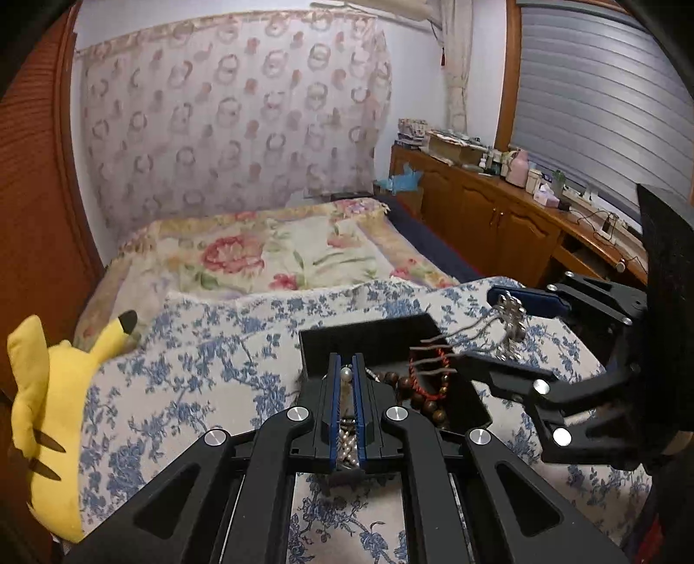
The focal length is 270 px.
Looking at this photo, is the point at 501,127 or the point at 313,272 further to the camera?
the point at 501,127

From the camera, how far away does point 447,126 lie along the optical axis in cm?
171.8

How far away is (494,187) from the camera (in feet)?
4.106

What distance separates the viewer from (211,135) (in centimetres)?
138.6

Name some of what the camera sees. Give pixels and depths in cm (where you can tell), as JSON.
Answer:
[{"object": "yellow plush toy", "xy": [47, 416]}, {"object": "pearl necklace", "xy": [345, 447]}, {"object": "floral bedspread", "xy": [277, 256], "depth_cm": 94.2}, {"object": "black jewelry box", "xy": [369, 342], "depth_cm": 25.2}, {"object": "comb", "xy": [512, 321], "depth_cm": 14.0}]

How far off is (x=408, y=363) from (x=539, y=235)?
125.8 cm

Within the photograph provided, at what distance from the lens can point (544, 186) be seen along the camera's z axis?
3.481 feet

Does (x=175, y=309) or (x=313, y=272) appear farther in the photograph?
(x=313, y=272)

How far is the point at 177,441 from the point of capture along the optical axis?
0.593 ft

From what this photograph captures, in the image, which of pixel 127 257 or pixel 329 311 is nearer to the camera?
pixel 329 311

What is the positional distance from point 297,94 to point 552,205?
175.8 centimetres

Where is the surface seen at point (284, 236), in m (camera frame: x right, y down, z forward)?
(-0.255, -0.242, 1.062)

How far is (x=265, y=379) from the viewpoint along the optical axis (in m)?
0.249

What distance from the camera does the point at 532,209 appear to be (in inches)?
42.10

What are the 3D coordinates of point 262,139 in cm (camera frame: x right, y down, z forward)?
(-58.4, -107.9, 156.5)

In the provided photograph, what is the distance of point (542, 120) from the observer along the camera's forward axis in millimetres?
1110

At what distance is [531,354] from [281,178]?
192.7cm

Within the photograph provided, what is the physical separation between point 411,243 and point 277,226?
58.8 centimetres
